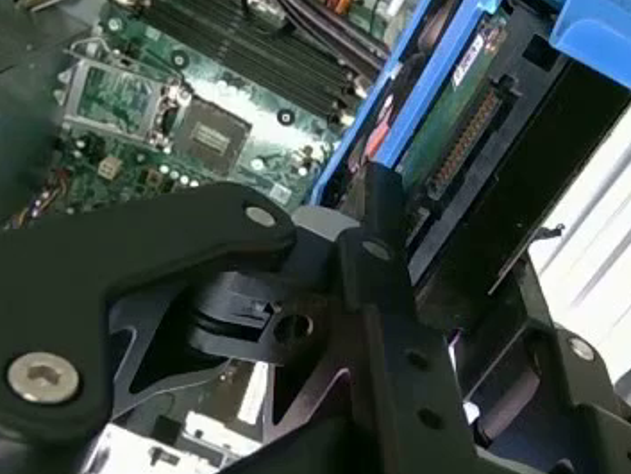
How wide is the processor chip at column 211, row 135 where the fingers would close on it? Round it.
About 0.04 metres
